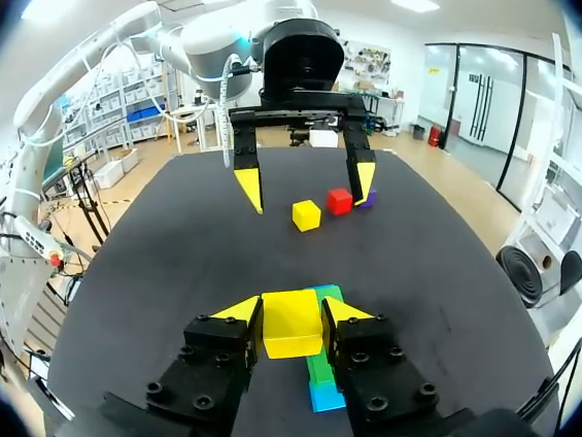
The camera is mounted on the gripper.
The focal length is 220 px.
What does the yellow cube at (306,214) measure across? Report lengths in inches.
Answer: Around 1.6 inches
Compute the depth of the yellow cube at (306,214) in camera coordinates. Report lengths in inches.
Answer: Around 11.9 inches
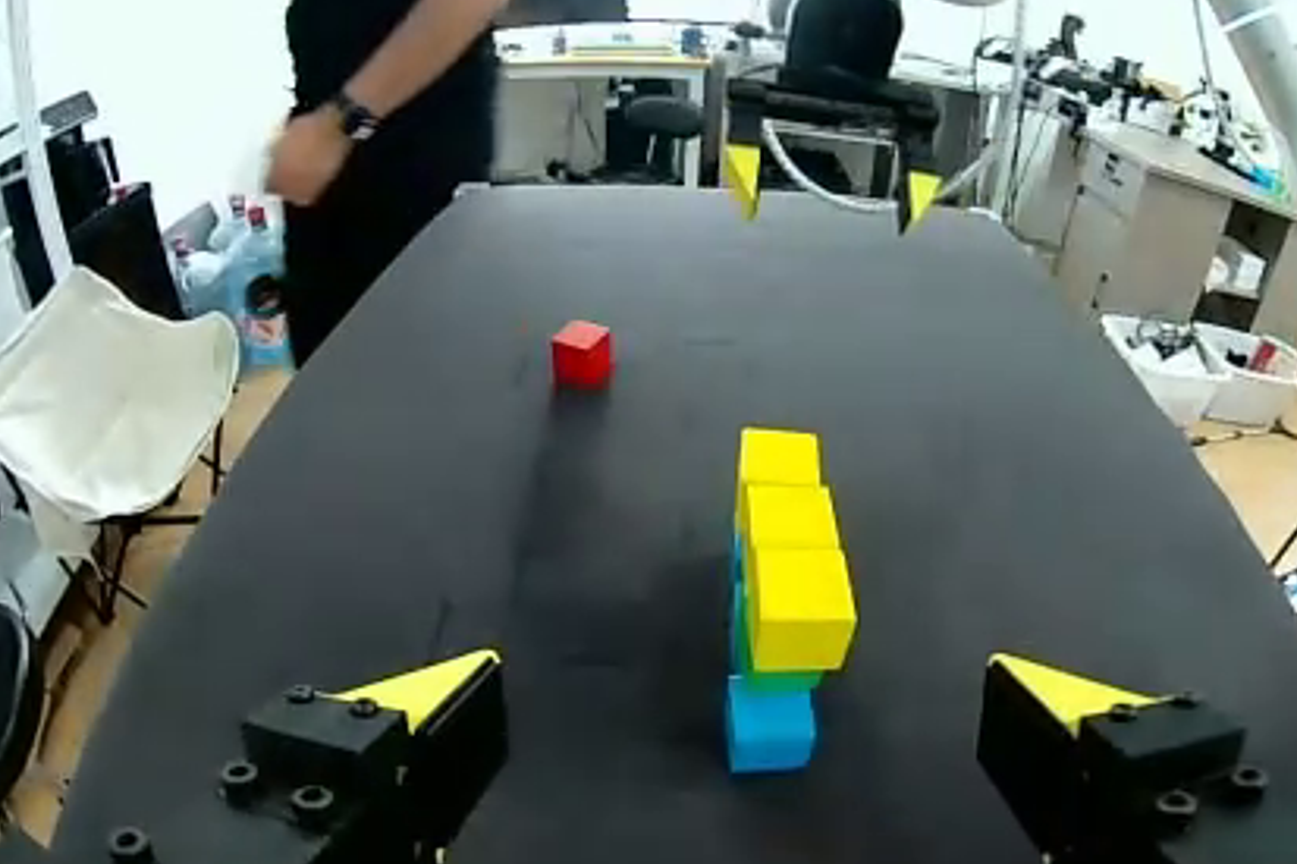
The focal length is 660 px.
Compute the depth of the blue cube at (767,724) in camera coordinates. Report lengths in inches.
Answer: Around 8.9 inches
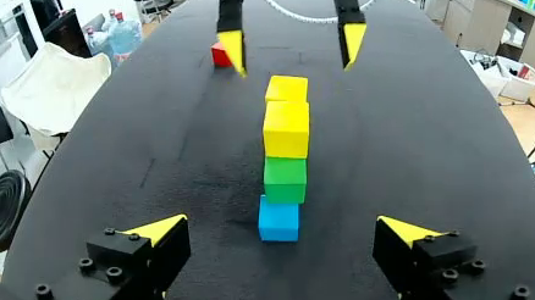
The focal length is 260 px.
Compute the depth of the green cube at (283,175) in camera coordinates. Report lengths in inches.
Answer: Around 7.2 inches
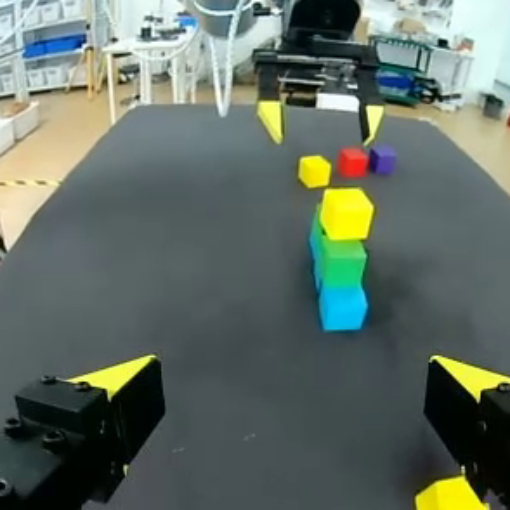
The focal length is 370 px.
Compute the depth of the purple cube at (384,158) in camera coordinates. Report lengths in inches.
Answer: Around 20.5 inches
